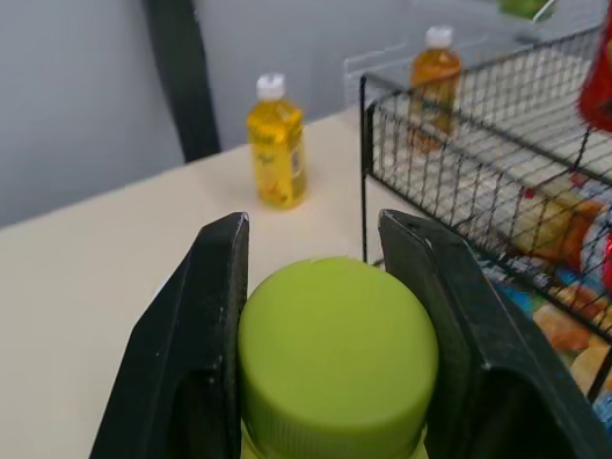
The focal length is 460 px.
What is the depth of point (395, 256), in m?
0.087
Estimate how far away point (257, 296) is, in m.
0.075
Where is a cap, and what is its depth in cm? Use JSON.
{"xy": [337, 361], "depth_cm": 6.5}
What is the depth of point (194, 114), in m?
0.772
